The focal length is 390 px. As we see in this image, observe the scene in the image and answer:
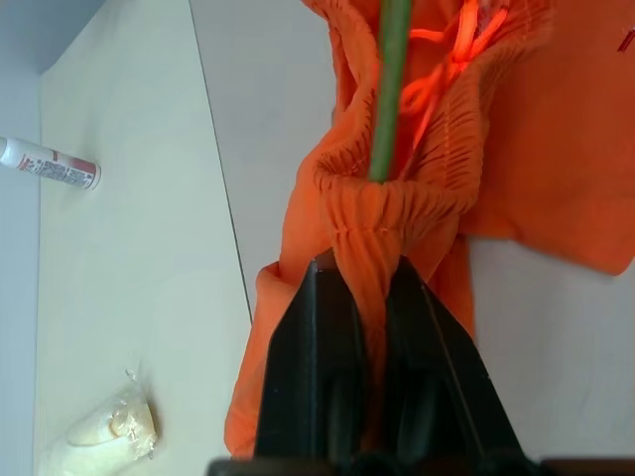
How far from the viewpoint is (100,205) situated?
0.491 m

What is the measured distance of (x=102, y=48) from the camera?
577 mm

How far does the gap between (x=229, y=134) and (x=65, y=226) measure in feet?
1.039

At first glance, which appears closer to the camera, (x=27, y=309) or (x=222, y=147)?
(x=222, y=147)

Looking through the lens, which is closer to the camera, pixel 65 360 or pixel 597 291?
pixel 597 291

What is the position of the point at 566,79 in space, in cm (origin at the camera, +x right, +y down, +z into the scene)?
(13.2, -8.5, 20.6)

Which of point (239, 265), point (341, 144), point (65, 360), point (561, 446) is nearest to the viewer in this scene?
point (341, 144)

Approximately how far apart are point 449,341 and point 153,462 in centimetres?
37.5

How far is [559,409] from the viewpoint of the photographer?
193 mm

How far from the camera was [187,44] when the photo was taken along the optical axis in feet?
1.476

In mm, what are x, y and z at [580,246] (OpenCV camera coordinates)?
(130, 4, 192)

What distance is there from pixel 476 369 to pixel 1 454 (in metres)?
0.561

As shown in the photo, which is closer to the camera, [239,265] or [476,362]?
[476,362]

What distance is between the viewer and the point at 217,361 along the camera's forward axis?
327 millimetres

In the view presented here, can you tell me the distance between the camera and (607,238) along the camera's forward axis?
7.28 inches

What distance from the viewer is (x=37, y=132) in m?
0.636

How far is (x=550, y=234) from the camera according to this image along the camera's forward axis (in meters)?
0.201

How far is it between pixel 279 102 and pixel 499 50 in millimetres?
271

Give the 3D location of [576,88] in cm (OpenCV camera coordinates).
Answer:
(13.6, -7.9, 20.2)

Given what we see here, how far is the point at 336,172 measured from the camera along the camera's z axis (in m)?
0.084

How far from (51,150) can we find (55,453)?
0.342 metres

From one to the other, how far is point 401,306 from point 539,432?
0.186 m

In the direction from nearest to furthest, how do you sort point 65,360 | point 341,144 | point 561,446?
point 341,144 → point 561,446 → point 65,360
